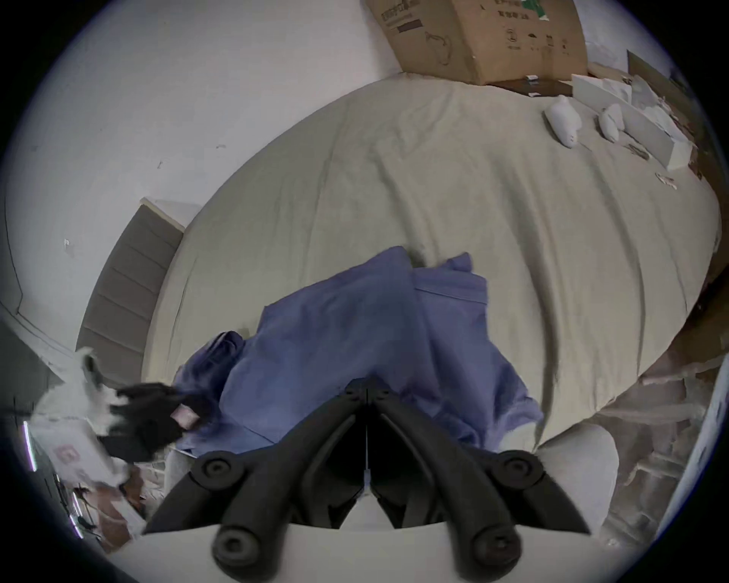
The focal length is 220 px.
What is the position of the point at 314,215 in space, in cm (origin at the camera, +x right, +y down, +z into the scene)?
(-7.1, -10.9, 28.9)

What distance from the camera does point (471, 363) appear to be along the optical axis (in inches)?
4.43

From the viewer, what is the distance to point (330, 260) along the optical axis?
232 millimetres

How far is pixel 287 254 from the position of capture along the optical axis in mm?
276

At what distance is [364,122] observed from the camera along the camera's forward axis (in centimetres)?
39.3

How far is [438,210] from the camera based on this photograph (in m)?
0.198

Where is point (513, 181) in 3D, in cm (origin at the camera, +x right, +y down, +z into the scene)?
(15.6, -11.6, 17.1)

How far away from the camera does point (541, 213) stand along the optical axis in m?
0.146

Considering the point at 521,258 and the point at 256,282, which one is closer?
the point at 521,258

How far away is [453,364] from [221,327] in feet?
1.066

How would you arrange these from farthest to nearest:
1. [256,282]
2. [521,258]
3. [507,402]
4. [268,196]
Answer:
[268,196]
[256,282]
[521,258]
[507,402]

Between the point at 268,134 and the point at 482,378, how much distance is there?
1175mm

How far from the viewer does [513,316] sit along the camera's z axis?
0.129 m

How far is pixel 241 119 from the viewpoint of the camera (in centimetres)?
67.9

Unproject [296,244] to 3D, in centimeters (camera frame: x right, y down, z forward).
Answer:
(-9.1, -6.4, 27.6)

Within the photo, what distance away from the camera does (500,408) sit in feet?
0.335

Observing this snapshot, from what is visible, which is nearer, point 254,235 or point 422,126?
point 422,126

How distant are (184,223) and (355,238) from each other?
1417 millimetres

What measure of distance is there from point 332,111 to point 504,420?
0.915m

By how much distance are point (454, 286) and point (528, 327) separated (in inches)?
2.47

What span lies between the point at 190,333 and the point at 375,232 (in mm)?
413

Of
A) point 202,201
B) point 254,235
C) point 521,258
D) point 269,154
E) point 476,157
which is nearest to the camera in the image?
point 521,258

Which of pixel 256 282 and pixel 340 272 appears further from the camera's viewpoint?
pixel 256 282
